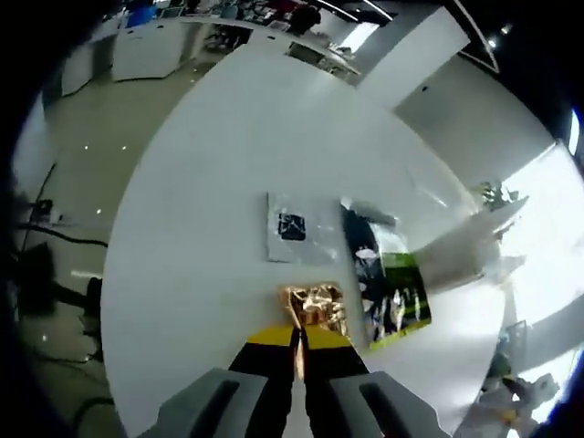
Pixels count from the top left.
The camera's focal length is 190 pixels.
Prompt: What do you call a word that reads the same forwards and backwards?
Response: A palindrome

Prompt: The object at (297, 228): how wide, in millimetres? Roughly is fine. Say it as you would aloud.
Response: twenty-five millimetres

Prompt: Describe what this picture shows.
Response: A fisheye view of a gripper with yellow and black fingers at a shiny gold packet, with other packets nearby on a white table in a bright indoor room.

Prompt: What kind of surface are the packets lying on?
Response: A smooth white tabletop

Prompt: Along the viewing direction, how far away is the crinkled gold sachet at (315, 305), in millimetres? Roughly is fine. Say it as you would aloud.
Response: one hundred thirty-five millimetres

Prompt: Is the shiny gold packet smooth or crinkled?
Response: Crinkled

